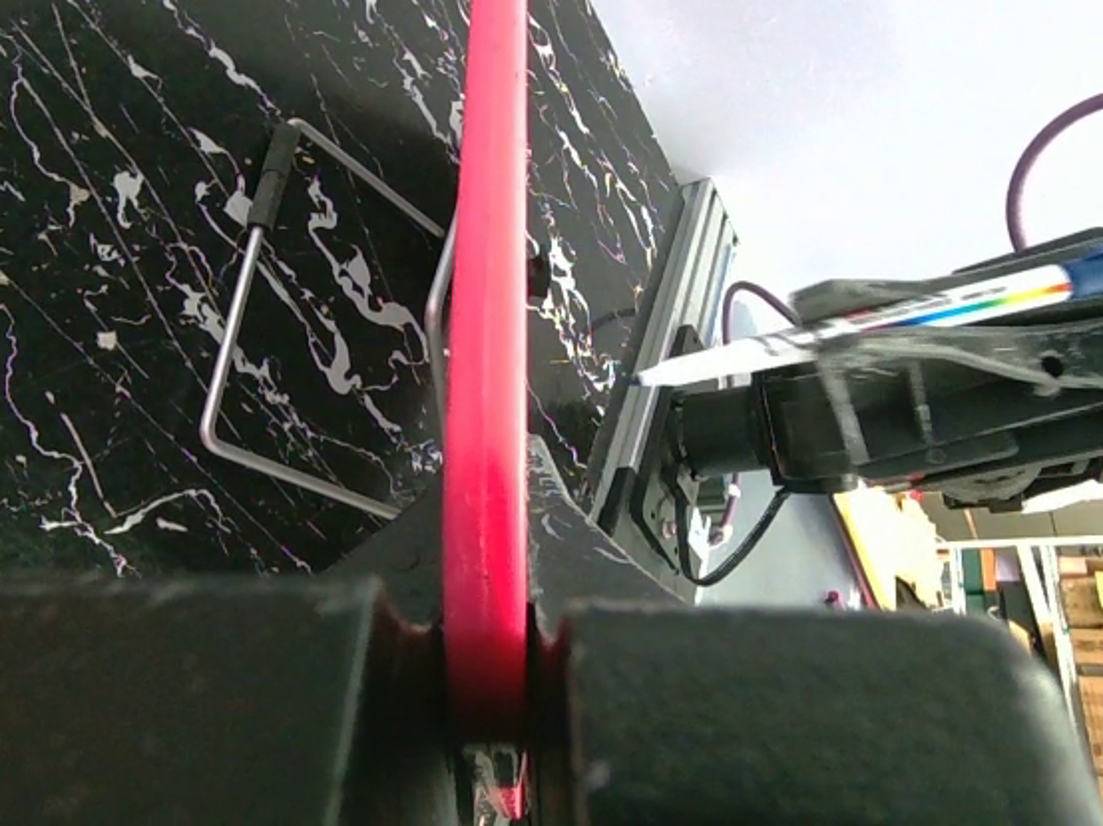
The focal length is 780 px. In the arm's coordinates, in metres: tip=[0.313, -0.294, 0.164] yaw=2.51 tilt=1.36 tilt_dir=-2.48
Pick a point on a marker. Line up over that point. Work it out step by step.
Marker: at (1100, 273)
Where the gripper would land: (96, 523)
Gap right in the image: about 0.141 m
Gap up in the image: about 0.065 m
Image right, in the arm's axes = (cos(yaw), sin(yaw)) = (cos(2.51), sin(2.51)) = (-0.807, 0.590)
Image up, in the arm's axes = (-sin(yaw), cos(yaw)) = (-0.590, -0.807)
Move = gap right * image right + gap up * image up = 0.141 * (-0.807, 0.590) + 0.065 * (-0.590, -0.807) = (-0.152, 0.031) m
New position = tip + move = (0.313, -0.294) + (-0.152, 0.031) = (0.161, -0.263) m
Distance to move = sqrt((-0.152)^2 + 0.031^2) = 0.155 m
Lined up before moving (within 0.02 m)? 0.155 >= 0.02, so no
